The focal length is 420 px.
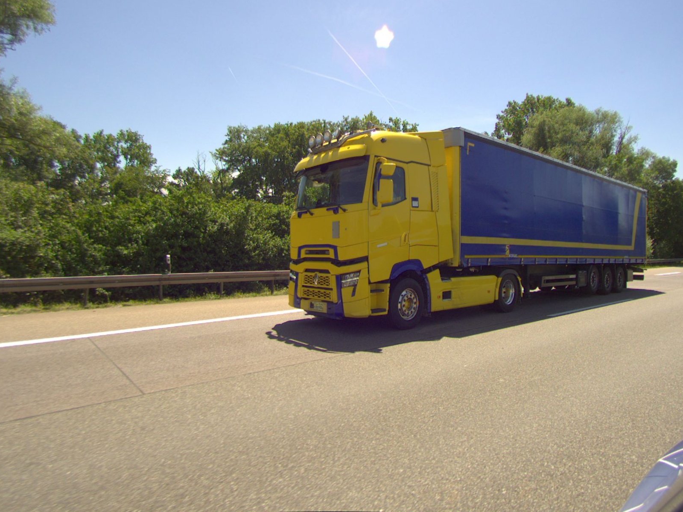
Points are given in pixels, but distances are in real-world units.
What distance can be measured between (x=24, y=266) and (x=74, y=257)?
1302mm

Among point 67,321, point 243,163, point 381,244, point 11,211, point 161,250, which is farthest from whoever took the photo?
point 243,163

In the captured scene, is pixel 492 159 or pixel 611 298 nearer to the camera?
pixel 492 159

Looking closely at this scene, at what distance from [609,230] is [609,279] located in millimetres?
1693

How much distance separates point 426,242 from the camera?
8618 mm

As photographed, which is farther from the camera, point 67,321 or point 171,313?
point 171,313

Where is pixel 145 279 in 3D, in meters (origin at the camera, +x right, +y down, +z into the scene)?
(-5.79, 0.66, 12.40)

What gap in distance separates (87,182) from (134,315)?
3076 inches

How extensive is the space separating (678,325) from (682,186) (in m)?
51.7

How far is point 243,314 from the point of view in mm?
10089

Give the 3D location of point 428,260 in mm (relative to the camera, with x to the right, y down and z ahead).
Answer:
(1759, 81, 8637)

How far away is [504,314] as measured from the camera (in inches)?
401

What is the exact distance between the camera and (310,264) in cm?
922

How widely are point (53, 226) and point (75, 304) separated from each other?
2946 mm

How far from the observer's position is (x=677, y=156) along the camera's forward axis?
164 feet

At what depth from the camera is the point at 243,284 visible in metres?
16.5

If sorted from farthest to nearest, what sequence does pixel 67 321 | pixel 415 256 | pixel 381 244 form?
pixel 67 321
pixel 415 256
pixel 381 244

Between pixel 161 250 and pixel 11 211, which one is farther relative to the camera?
pixel 161 250

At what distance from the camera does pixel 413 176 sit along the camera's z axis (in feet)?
28.0

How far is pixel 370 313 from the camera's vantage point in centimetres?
782

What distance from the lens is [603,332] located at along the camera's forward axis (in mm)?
7993

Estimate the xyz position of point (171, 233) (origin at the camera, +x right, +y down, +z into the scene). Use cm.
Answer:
(-596, -76, 1476)

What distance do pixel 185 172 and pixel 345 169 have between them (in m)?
75.3
